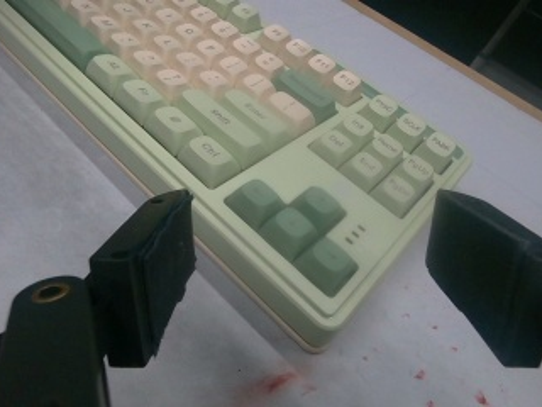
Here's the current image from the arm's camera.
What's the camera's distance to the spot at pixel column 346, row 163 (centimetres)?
18
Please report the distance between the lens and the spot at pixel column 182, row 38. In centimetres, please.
21
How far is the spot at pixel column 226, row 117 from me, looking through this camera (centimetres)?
17
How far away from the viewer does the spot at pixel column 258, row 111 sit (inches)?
7
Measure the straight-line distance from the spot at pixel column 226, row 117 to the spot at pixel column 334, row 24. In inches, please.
10
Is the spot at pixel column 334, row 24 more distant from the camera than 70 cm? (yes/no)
no
